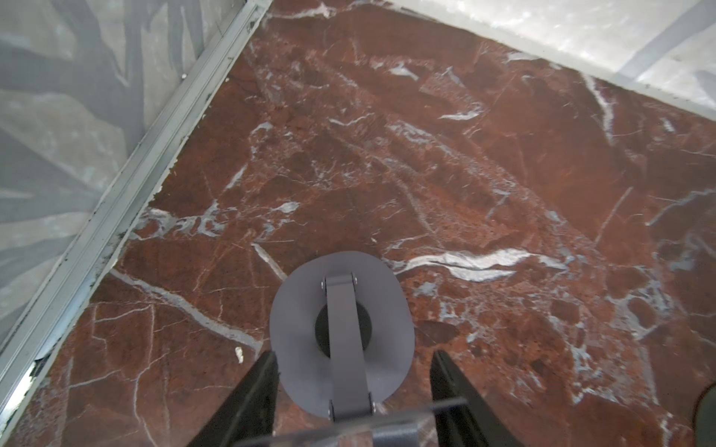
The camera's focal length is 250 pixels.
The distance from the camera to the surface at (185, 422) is 5.6 in.
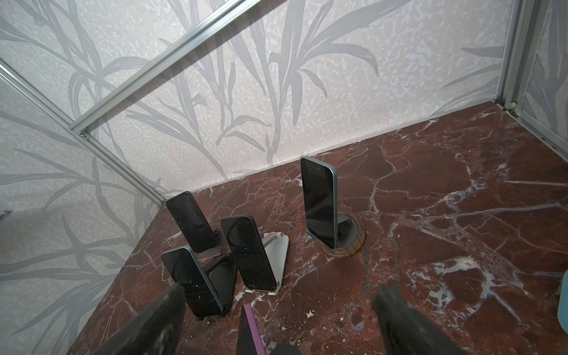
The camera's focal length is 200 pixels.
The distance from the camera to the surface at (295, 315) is 13.4 in.
